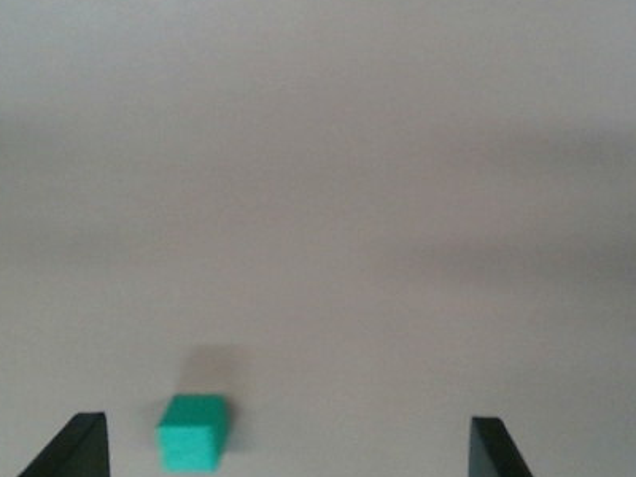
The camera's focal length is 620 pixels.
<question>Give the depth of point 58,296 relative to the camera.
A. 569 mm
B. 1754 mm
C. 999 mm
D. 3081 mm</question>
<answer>A. 569 mm</answer>
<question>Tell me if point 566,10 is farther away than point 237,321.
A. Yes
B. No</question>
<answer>B. No</answer>
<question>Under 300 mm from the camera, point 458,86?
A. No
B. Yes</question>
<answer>A. No</answer>
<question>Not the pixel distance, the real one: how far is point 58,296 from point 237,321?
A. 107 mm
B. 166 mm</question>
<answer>B. 166 mm</answer>
